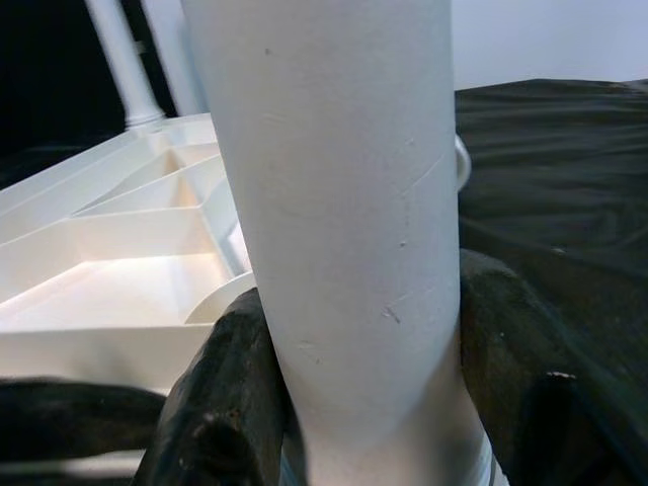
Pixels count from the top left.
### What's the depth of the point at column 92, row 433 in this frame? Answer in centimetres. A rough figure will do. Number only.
12

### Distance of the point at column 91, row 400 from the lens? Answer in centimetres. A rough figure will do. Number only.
12

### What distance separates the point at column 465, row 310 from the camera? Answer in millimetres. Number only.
72

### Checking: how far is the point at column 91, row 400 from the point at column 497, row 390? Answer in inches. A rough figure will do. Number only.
5

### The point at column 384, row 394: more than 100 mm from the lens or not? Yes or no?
No.

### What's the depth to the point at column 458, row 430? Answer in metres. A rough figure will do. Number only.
0.08

